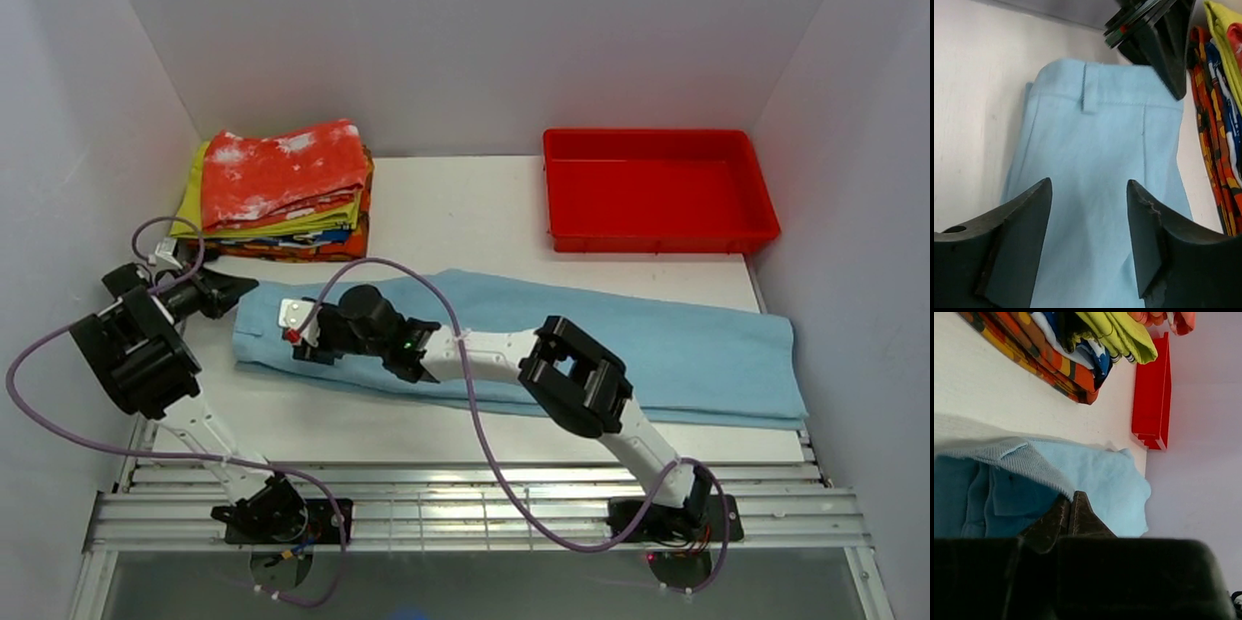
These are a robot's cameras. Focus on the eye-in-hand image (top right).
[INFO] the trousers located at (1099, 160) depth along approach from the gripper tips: 2.3 in
